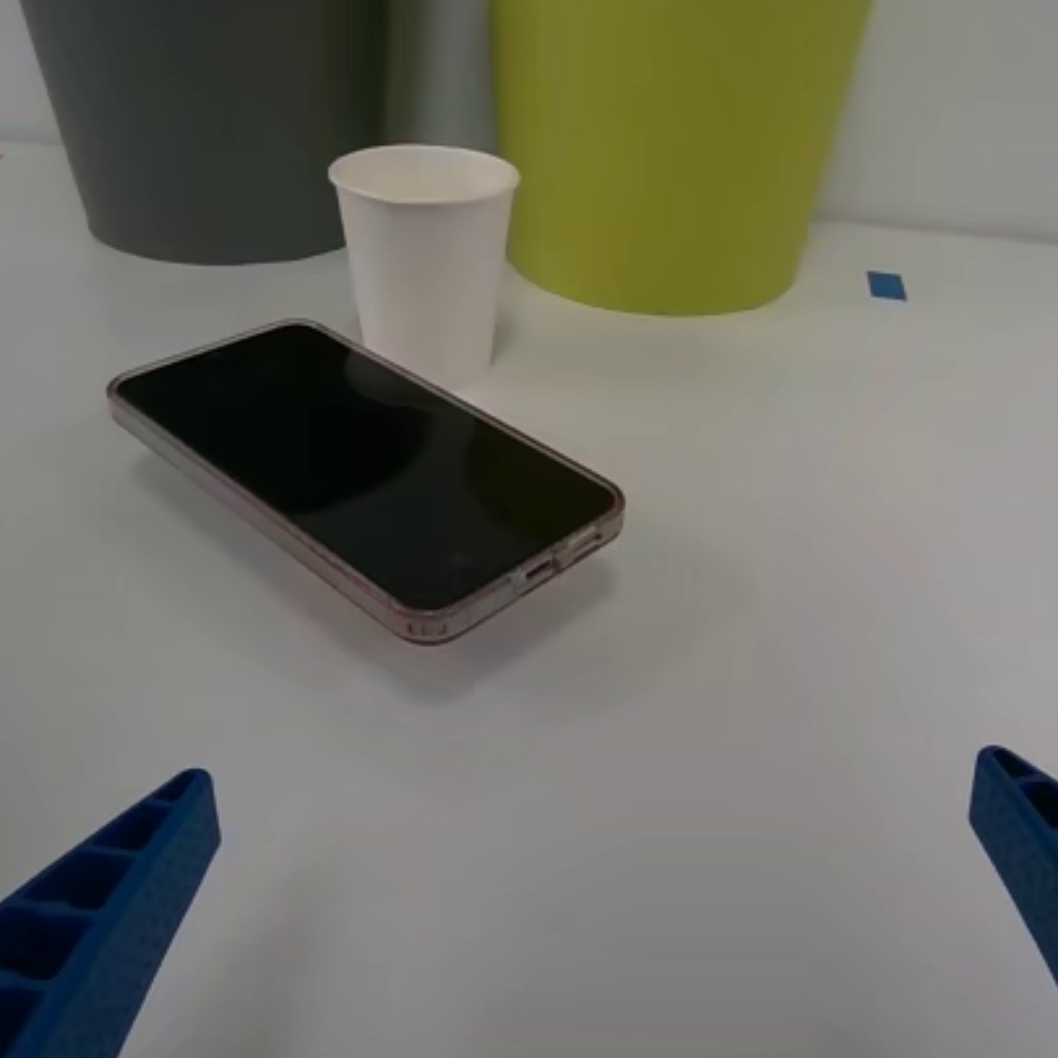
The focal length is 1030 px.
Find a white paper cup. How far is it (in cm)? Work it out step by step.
Pixel: (428, 248)
Edge pixels: (351, 252), (500, 275)
Apparent size = sqrt((500 - 351)^2 + (275 - 252)^2) = 151 px
Actual size ≈ 5.8 cm
Depth = focal length * actual size / apparent size = 1030 * 5.8 / 151 = 39.6 cm
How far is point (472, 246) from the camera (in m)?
0.381
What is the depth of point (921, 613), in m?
0.318
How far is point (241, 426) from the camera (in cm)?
31.1
